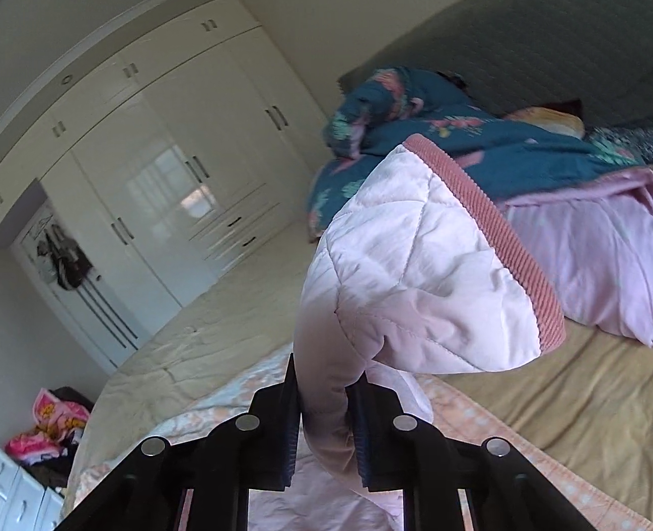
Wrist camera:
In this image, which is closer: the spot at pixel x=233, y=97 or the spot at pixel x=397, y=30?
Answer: the spot at pixel x=397, y=30
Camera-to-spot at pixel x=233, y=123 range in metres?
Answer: ~2.32 metres
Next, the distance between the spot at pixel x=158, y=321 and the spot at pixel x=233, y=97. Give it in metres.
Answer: ~2.02 metres
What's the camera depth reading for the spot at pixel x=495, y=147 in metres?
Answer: ~0.49 metres
